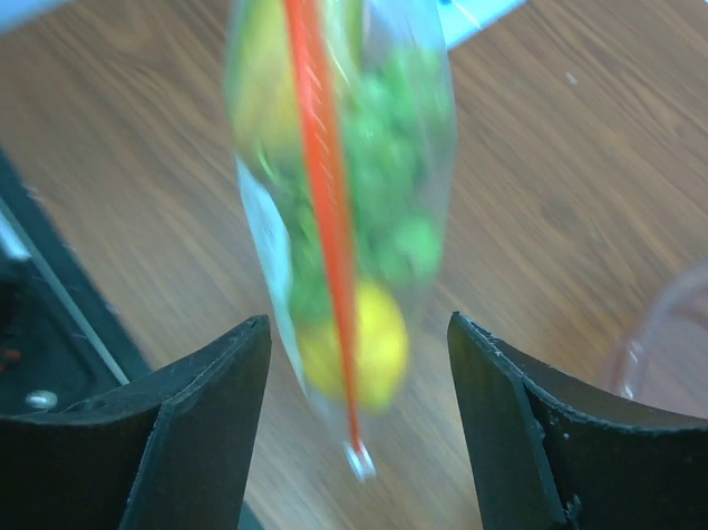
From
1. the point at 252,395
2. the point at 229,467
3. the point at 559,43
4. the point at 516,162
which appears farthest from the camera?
the point at 559,43

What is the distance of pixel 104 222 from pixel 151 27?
0.212 m

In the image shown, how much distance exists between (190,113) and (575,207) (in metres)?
0.380

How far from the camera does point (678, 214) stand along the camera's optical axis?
417 mm

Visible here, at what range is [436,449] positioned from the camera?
0.349m

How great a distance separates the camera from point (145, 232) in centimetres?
38.8

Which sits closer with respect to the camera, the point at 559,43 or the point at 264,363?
the point at 264,363

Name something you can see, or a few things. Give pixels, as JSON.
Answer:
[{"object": "orange-red zip strip", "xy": [321, 164]}]

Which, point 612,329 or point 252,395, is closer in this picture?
point 252,395

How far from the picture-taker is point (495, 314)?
0.381 metres

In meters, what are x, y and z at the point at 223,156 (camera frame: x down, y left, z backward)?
(-0.101, 0.121, -0.411)

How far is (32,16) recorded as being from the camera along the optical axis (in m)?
0.444

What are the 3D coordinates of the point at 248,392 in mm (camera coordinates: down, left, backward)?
(35, 29, -121)

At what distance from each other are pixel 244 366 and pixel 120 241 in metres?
0.323

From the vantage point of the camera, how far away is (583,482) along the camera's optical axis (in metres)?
0.060

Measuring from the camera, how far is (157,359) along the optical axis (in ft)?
1.179

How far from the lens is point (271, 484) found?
337 millimetres

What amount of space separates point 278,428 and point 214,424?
27.3 cm
